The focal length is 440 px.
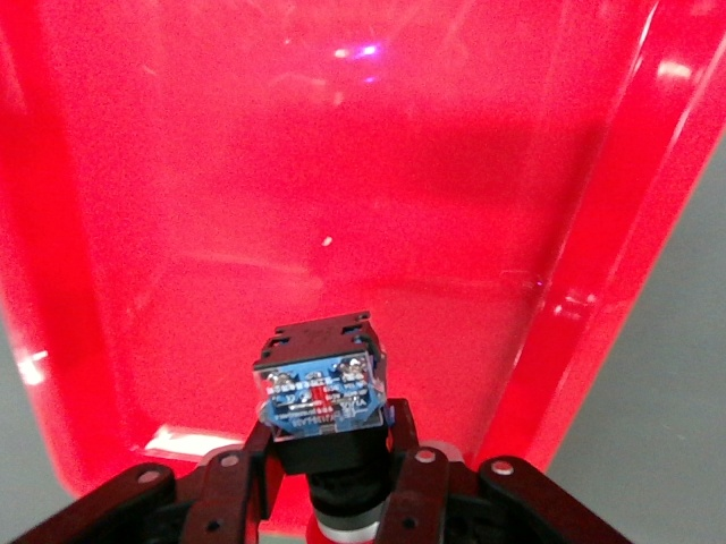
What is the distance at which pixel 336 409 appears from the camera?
0.126 m

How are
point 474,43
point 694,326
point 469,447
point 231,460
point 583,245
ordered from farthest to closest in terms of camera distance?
point 469,447, point 694,326, point 583,245, point 474,43, point 231,460

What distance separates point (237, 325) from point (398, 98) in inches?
5.43

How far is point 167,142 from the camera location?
0.606 ft

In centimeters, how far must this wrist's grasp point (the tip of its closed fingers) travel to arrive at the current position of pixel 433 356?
8.7

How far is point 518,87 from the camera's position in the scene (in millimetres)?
170

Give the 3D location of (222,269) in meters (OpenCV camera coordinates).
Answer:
(-0.070, -0.004, 0.214)

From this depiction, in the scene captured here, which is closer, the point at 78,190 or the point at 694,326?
the point at 78,190

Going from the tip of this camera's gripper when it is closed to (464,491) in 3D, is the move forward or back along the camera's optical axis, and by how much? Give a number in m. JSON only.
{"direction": "back", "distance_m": 0.055}

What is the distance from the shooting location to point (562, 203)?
192 millimetres

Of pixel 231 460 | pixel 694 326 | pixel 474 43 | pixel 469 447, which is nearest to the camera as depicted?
pixel 231 460

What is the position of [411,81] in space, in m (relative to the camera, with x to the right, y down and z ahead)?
(0.017, -0.076, 0.170)

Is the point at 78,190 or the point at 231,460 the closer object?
the point at 231,460

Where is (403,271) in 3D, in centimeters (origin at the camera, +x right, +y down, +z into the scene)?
(1.8, -0.3, 21.1)

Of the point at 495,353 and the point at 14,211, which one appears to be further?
the point at 495,353

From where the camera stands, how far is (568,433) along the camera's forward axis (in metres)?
0.262

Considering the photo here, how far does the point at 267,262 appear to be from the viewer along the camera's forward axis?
21.1 centimetres

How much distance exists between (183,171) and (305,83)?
0.218ft

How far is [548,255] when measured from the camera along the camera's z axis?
0.671ft

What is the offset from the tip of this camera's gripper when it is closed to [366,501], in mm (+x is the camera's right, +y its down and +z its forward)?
(10, 7, -29)

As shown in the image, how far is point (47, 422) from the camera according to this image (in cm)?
22.8

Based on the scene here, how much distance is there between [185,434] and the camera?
273 millimetres

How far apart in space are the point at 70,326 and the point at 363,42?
191 millimetres

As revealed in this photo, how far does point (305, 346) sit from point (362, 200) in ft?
0.276

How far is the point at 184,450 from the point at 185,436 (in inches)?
0.49

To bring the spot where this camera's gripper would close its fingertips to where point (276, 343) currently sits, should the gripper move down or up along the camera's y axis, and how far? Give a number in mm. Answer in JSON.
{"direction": "up", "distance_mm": 41}

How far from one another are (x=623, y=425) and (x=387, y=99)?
0.752 ft
